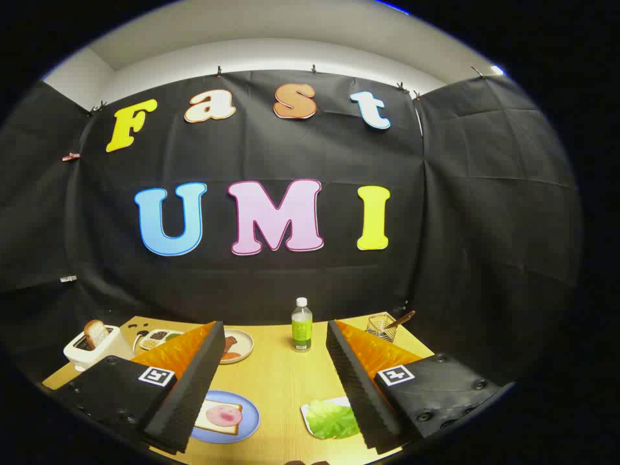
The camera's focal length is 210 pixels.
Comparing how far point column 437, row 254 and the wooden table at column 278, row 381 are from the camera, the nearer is the wooden table at column 278, row 381.
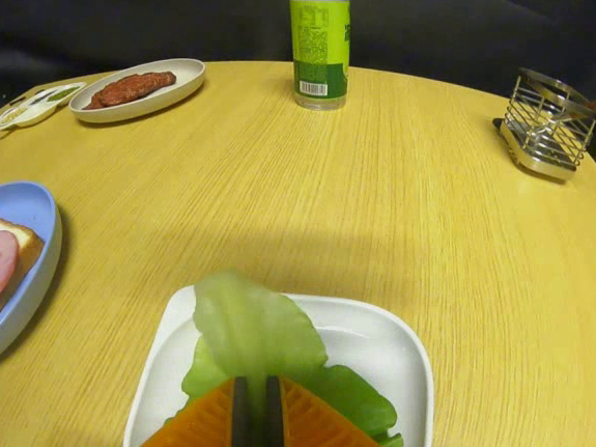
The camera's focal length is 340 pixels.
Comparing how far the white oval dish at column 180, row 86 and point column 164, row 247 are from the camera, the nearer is point column 164, row 247.
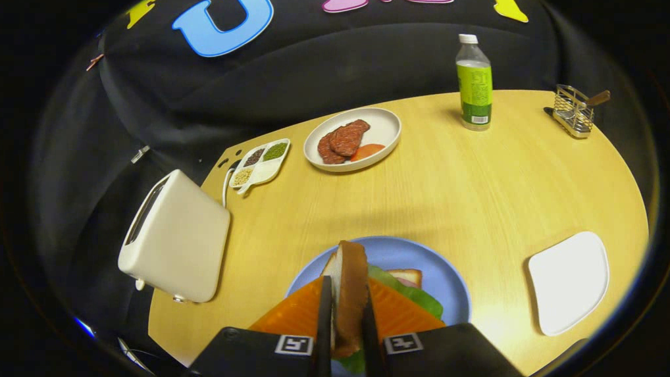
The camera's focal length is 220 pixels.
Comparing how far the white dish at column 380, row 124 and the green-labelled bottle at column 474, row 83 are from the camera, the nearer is the green-labelled bottle.
